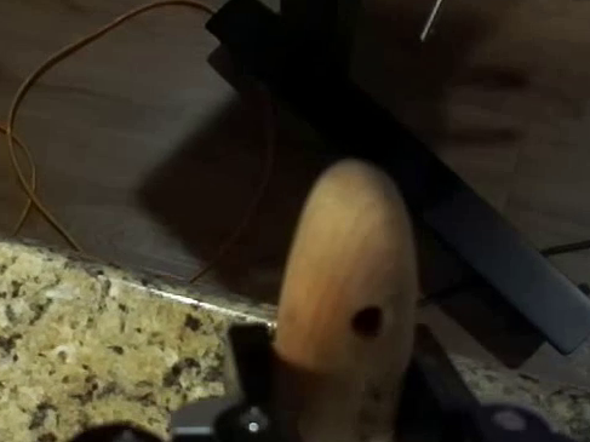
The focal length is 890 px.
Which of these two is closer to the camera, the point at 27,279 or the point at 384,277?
the point at 384,277

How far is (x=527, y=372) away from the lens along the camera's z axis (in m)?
1.241

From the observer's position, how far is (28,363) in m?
0.386

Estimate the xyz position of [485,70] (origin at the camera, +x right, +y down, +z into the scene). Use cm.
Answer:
(26.9, -21.4, 136.3)

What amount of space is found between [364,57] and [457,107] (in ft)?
0.504

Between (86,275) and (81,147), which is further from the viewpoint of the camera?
(81,147)

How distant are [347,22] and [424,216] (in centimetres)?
29.7

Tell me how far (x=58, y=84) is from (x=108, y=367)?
3.352 ft

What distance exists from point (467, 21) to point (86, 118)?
57.8cm

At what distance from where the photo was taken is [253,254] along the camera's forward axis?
4.162 ft

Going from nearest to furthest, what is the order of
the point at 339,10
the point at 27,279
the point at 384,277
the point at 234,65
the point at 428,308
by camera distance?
1. the point at 384,277
2. the point at 27,279
3. the point at 339,10
4. the point at 428,308
5. the point at 234,65

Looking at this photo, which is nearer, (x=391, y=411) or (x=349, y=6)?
(x=391, y=411)

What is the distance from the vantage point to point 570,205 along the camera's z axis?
131.0 centimetres

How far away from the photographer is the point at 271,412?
0.436 feet

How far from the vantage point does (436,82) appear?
1.355 metres

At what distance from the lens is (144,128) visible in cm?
131.7

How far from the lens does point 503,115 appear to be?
1.344 meters

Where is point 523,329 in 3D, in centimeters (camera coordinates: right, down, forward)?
(30.5, 15.0, 124.4)

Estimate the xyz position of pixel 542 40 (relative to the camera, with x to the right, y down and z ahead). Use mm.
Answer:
(351, -257, 1379)

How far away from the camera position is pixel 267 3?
1379 mm

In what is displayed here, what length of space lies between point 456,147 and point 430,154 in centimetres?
10.7

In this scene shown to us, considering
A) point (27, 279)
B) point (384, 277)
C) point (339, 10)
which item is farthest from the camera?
point (339, 10)

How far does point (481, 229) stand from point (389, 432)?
106.9cm
